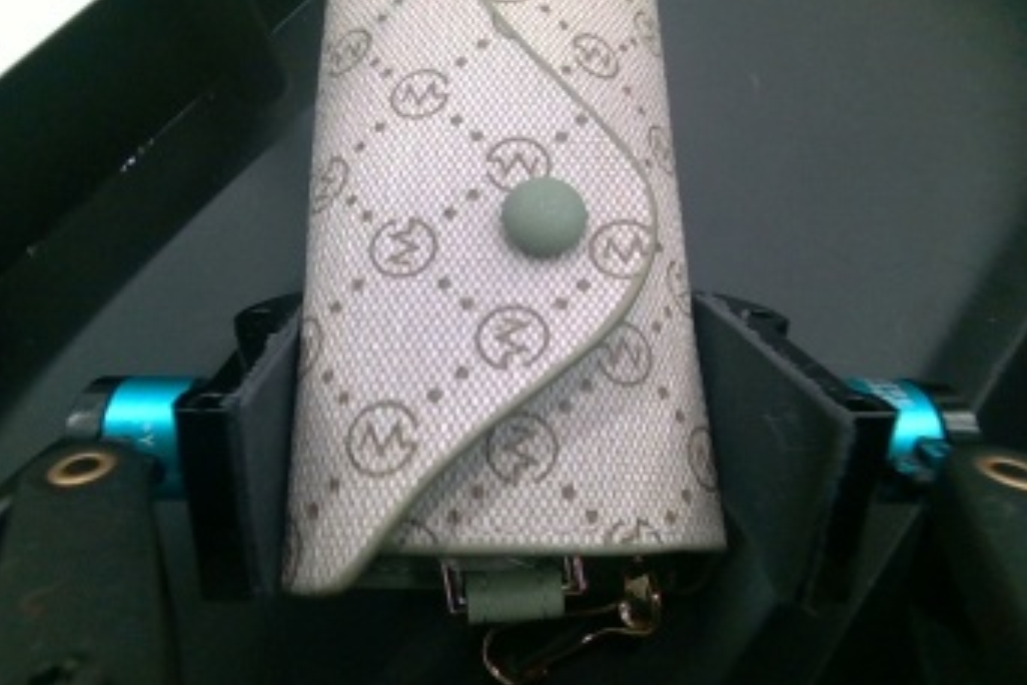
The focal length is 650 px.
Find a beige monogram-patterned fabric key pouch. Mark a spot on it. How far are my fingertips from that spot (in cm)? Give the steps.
Where the fingertips would meet: at (500, 376), depth ≈ 11.4 cm
Beige monogram-patterned fabric key pouch: at (502, 434), depth ≈ 7.1 cm
Forward = object depth − fingertip depth = 7.1 − 11.4 = -4.3 cm
Right of the fingertips ≈ -0.3 cm
Down from the fingertips ≈ 0.3 cm
Distance = √(forward² + right² + down²) = √((-4.3)² + (-0.3)² + 0.3²) = 4.3 cm
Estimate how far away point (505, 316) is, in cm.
7.2
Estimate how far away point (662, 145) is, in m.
0.09
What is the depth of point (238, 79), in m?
0.13
